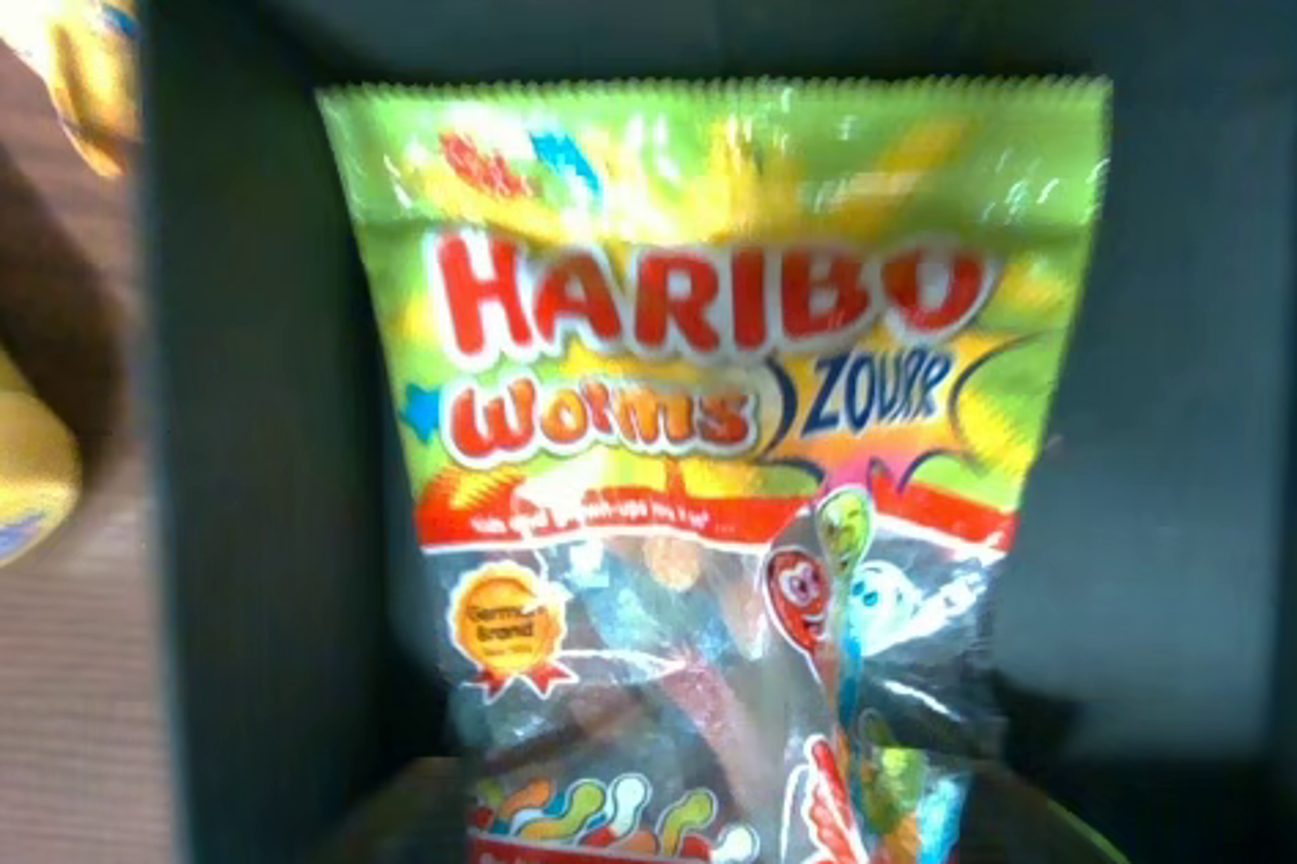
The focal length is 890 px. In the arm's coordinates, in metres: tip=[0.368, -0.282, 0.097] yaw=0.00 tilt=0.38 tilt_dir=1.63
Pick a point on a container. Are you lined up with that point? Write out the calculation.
Container: at (1284, 626)
Where the gripper would land: (707, 651)
Offset right in the image ≈ 0.119 m
Offset up in the image ≈ 0.002 m
Image right, in the arm's axes = (cos(yaw), sin(yaw)) = (cos(0.00), sin(0.00)) = (1.000, 0.000)
Image up, in the arm's axes = (-sin(yaw), cos(yaw)) = (0.000, 1.000)
Move = offset right * image right + offset up * image up = 0.119 * (1.000, 0.000) + 0.002 * (0.000, 1.000) = (0.119, 0.002) m
Goal = tip + move = (0.368, -0.282) + (0.119, 0.002) = (0.487, -0.280) m
Length of the move = sqrt(0.119^2 + 0.002^2) = 0.119 m
Lined up (within 0.02 m)? 0.119 >= 0.02, so no
